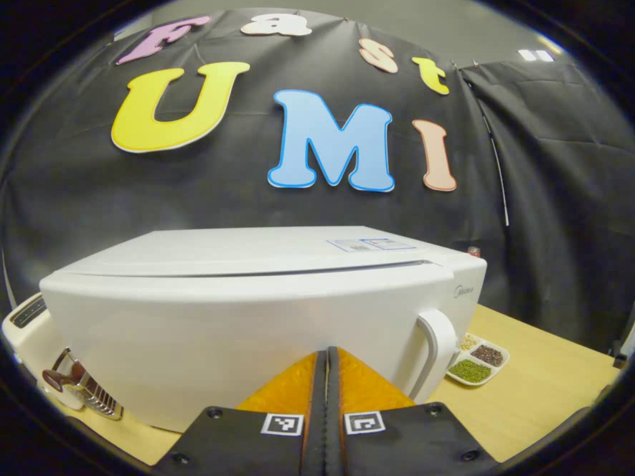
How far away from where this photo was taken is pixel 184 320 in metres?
0.112

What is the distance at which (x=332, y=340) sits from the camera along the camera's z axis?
0.141m

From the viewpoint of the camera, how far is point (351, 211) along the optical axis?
0.599 metres

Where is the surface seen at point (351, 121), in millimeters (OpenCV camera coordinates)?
(93, -375, 567)

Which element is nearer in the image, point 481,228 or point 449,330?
point 449,330

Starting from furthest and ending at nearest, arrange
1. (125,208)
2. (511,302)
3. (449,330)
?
(511,302) > (125,208) > (449,330)

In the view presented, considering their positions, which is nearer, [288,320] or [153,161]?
[288,320]

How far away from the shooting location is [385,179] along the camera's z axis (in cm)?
62.8

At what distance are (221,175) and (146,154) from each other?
0.651ft

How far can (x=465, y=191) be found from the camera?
0.761m

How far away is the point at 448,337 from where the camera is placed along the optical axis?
0.140m

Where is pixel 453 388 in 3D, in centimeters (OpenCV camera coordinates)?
(23.7, 29.4, 26.2)

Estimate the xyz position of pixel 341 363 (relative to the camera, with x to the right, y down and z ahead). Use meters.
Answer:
(0.015, 0.085, 0.119)

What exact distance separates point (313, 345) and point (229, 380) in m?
0.070

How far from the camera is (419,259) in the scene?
0.206m

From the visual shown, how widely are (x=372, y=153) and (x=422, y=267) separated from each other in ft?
1.724

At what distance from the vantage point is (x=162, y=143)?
0.389 meters

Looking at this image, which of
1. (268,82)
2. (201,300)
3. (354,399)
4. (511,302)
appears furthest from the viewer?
(511,302)

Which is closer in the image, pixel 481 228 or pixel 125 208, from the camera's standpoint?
pixel 125 208

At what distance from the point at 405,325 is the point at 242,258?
14.6 cm

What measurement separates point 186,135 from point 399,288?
0.534 meters

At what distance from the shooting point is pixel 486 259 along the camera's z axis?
2.609 feet

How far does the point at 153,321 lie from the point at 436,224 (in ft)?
2.601
